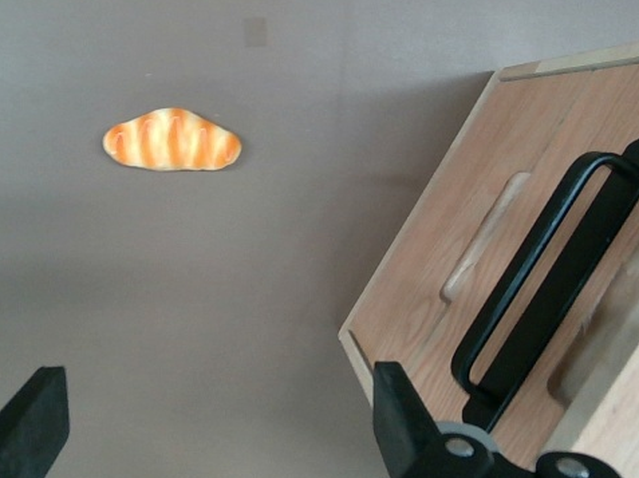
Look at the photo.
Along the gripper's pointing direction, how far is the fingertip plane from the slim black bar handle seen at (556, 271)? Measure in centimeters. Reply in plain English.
Roughly 15.0cm ahead of the tips.
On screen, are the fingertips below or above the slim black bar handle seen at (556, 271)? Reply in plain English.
In the image, the fingertips are below the slim black bar handle seen at (556, 271).
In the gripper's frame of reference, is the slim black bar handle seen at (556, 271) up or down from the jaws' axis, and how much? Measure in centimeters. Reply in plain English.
Shift 2.8cm down.
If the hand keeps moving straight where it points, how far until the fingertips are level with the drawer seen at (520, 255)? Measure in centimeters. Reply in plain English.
14.3cm forward.
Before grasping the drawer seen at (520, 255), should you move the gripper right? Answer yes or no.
Yes
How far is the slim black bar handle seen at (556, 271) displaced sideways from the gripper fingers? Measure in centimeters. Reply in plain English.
19.8cm to the right or so.
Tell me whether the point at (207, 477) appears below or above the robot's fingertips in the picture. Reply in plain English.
The point at (207, 477) appears below the robot's fingertips in the picture.
